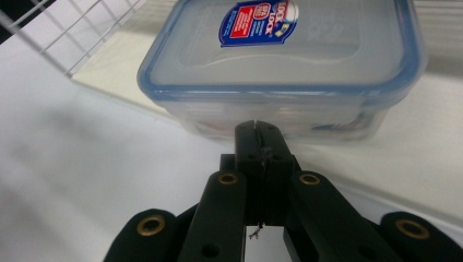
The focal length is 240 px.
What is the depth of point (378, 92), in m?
0.07
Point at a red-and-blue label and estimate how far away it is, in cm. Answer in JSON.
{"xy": [259, 22], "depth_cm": 11.9}
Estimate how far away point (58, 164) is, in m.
0.19
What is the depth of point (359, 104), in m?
0.07
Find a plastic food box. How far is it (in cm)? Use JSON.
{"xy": [303, 64], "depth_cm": 8.1}
